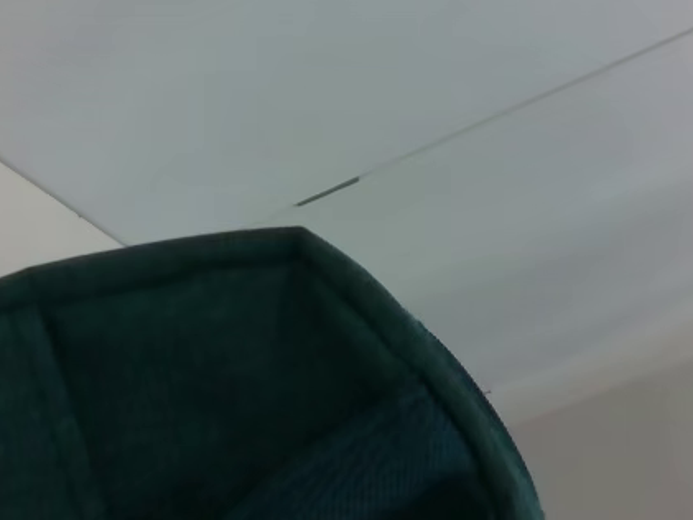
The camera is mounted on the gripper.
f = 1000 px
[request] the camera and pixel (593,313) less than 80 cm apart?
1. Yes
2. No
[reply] 2
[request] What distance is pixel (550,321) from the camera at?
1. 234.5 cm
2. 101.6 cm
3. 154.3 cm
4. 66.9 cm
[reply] 2
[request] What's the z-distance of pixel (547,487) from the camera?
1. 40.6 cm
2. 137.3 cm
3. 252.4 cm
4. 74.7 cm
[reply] 2
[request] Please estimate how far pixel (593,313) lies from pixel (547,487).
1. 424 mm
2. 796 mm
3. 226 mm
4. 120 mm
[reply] 1
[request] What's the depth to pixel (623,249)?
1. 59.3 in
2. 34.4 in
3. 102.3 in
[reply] 2
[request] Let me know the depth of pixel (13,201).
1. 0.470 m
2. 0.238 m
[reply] 1
